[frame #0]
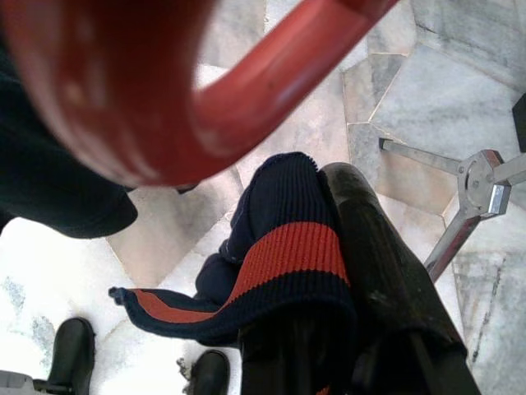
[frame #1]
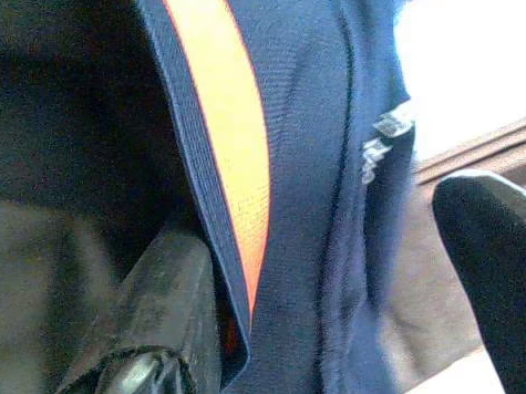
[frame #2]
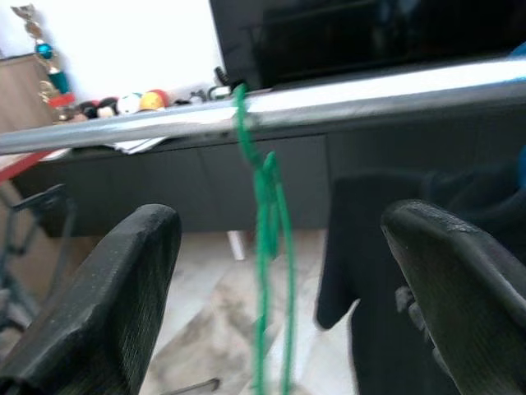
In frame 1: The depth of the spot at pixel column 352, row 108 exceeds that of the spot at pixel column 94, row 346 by 3 inches.
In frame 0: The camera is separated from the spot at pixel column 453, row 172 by 20 inches.
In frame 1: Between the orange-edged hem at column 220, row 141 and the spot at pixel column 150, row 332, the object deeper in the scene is the orange-edged hem at column 220, row 141.
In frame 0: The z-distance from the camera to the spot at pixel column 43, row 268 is 26 inches.
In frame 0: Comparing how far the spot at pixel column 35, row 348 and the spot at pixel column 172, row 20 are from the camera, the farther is the spot at pixel column 35, row 348.
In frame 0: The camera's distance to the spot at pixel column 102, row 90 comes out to 4 inches.
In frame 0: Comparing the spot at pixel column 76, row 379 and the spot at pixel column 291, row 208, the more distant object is the spot at pixel column 76, row 379.
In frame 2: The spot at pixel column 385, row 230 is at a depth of 4 inches.
